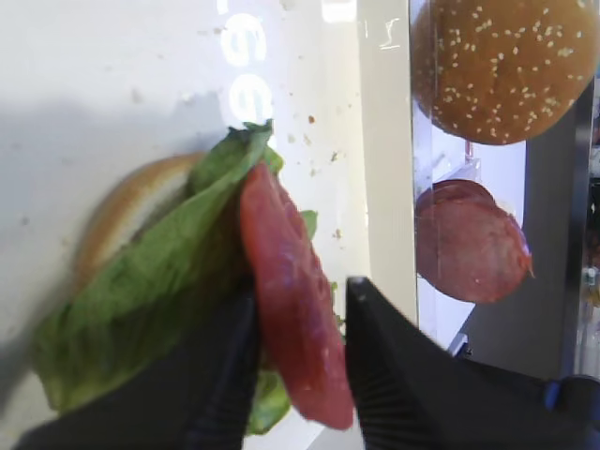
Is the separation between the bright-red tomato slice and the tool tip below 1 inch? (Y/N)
Y.
